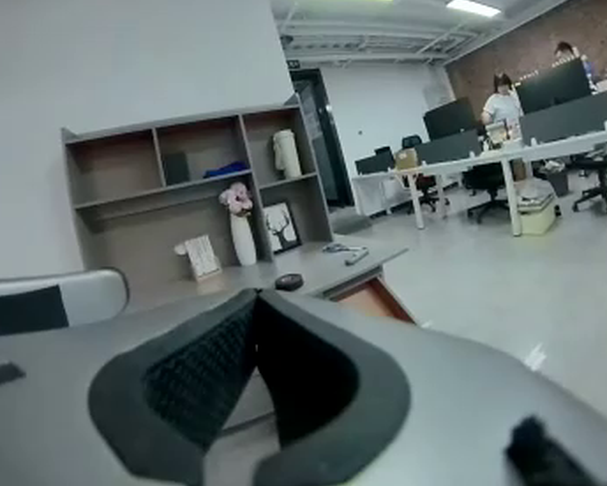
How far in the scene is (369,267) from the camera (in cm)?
74.7

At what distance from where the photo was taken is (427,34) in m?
3.220

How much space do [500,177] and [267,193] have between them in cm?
286.3

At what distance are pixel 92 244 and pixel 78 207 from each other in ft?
0.527

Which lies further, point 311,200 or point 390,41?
point 390,41

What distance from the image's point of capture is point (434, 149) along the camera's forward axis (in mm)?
2635

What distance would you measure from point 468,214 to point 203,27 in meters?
3.505

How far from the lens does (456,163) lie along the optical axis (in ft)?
8.030

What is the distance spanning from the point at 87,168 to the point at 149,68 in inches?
18.35

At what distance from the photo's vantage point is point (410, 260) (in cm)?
249.8

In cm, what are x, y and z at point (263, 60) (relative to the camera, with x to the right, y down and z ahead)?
(-15.5, -77.8, 96.1)

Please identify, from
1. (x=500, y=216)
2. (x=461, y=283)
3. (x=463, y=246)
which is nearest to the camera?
(x=461, y=283)

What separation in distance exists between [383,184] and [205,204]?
149.40 inches

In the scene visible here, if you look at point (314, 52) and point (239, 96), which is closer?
point (239, 96)

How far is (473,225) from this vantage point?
9.270 feet

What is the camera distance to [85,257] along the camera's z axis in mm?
691

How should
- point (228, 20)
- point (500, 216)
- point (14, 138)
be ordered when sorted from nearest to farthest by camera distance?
point (14, 138), point (228, 20), point (500, 216)

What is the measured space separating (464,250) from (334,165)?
244.2 centimetres

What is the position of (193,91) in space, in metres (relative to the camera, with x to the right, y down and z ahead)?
(-0.427, -0.578, 0.858)

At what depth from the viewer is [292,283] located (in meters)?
0.709

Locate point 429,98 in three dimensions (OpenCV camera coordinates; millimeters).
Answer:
(2534, -2595, 4452)

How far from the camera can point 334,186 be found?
14.244 feet

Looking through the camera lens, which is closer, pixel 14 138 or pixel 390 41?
pixel 14 138
